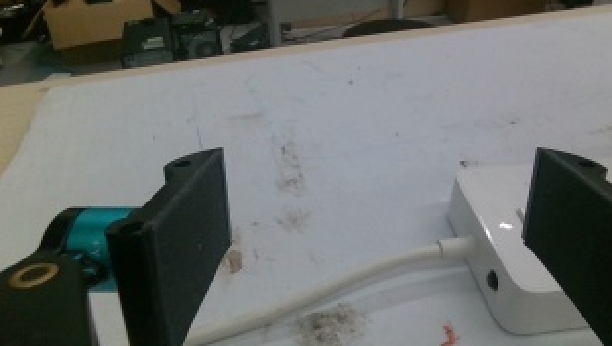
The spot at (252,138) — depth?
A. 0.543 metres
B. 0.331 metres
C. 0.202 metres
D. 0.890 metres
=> B. 0.331 metres
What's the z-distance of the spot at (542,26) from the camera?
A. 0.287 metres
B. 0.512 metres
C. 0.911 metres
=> B. 0.512 metres
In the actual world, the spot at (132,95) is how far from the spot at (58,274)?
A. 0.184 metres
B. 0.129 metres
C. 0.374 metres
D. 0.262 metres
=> C. 0.374 metres
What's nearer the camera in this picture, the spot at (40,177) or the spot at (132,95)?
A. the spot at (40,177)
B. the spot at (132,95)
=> A. the spot at (40,177)
